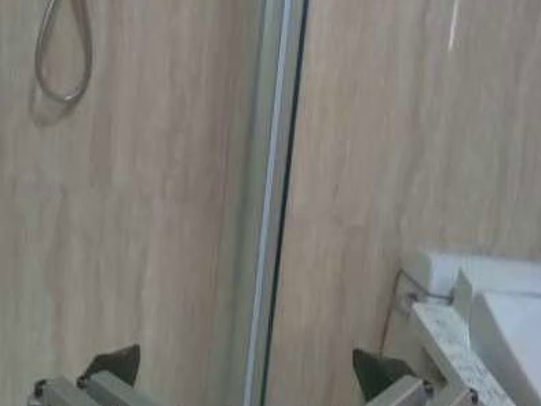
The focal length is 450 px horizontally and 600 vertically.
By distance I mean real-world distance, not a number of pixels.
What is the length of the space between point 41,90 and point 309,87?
2.097ft

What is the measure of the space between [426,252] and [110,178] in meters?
0.769

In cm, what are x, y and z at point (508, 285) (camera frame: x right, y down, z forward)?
(48.6, 12.7, 96.9)

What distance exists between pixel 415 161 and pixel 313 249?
1.028 ft

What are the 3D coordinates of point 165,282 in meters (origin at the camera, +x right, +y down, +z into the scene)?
(-0.262, 0.149, 1.107)

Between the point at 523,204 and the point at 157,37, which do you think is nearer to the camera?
the point at 157,37

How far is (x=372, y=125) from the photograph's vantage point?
117.3 cm

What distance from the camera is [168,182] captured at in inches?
42.66

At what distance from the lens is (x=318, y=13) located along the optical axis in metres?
1.104

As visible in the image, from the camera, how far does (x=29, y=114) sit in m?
1.009

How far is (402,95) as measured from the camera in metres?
1.180

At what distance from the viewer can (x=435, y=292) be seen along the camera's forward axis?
1.038m

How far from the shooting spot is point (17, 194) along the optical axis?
1.022 metres

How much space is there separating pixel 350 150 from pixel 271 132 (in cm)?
51.6

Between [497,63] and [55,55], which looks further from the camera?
[497,63]

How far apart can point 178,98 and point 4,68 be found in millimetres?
404

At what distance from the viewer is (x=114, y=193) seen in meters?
1.064

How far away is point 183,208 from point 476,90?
78.6 centimetres

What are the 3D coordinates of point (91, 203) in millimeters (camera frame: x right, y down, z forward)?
(-434, -1, 1056)

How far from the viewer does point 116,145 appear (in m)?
1.053
